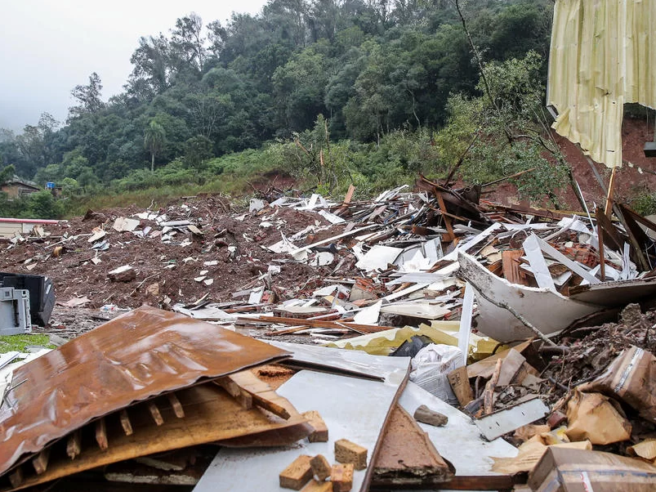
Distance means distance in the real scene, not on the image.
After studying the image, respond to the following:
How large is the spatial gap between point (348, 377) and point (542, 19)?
33.9m

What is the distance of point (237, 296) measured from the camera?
9798 millimetres

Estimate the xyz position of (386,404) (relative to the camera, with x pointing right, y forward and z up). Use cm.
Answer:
(28, 260, -76)

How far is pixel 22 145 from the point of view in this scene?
72.3 metres

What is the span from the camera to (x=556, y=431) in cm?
263

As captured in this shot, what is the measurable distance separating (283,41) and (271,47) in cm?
562

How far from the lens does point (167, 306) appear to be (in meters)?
9.90

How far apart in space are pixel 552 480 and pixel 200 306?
8.09 metres

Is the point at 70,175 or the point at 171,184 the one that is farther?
the point at 70,175

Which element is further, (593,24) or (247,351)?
(593,24)

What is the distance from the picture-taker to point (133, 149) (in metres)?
54.2

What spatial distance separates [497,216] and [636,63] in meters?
5.06

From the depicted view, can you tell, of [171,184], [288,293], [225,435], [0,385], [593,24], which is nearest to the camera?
[225,435]

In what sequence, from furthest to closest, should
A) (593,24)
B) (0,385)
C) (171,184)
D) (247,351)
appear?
(171,184)
(593,24)
(0,385)
(247,351)

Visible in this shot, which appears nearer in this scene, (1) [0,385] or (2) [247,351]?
(2) [247,351]

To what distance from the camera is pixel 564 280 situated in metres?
5.47

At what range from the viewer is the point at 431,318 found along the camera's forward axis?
6.08 m

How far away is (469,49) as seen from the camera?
3358 cm

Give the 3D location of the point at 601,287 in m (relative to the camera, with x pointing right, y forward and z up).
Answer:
(1.85, 3.60, -0.28)

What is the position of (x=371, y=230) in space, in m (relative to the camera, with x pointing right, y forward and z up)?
(0.94, 11.78, 0.34)

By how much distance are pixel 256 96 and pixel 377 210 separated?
49967mm

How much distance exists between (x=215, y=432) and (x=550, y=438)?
1.55 meters

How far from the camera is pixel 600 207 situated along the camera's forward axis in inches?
209
